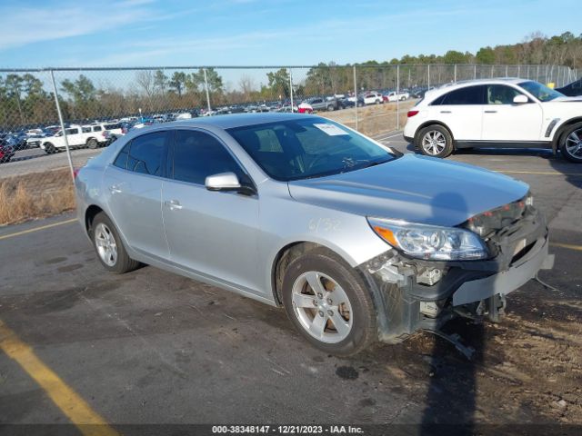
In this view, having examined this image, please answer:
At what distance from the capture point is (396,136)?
16172 millimetres

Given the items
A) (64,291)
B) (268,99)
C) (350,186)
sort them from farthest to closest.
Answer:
(268,99)
(64,291)
(350,186)

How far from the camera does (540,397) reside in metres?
2.72

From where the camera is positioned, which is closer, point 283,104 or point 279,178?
point 279,178

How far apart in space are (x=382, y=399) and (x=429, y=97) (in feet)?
31.3

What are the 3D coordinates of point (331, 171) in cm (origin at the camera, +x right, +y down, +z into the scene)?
(32, -38, 385)

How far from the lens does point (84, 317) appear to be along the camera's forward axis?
4262mm

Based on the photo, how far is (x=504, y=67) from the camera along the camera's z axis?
1207 inches

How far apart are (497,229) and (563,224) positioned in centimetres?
329

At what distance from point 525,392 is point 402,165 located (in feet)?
6.47

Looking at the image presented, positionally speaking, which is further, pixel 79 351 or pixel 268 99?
pixel 268 99

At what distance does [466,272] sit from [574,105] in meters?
8.29

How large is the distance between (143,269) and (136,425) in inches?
111

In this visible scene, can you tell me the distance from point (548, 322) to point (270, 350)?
2.07 metres

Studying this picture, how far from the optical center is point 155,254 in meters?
4.51

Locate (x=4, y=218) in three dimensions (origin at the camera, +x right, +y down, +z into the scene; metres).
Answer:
(-4.99, 0.01, 8.34)

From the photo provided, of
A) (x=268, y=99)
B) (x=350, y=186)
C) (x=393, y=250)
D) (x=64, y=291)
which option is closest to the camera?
(x=393, y=250)

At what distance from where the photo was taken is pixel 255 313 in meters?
4.05

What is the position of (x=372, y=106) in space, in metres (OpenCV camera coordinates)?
(7.43, -10.17, 43.81)

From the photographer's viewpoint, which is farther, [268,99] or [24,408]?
[268,99]

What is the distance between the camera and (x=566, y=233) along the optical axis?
17.9 ft

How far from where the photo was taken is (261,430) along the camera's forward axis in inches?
104

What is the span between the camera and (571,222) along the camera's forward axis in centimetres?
586
